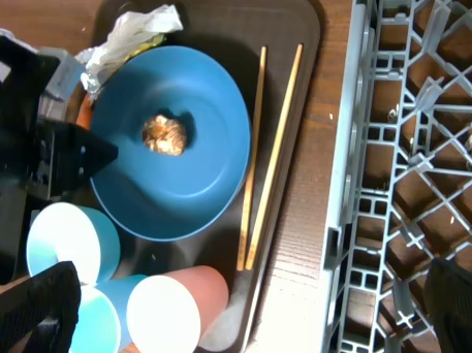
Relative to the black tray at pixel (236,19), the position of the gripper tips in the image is lower.
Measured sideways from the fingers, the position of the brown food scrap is 10.0 centimetres to the left.
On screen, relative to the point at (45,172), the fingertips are lower.
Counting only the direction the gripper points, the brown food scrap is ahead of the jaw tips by 27.6 centimetres.
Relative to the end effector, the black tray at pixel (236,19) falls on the left.
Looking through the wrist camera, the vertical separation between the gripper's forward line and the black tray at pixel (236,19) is 6.5 centimetres up.
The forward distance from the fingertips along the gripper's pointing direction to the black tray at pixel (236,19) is 33.9 centimetres.
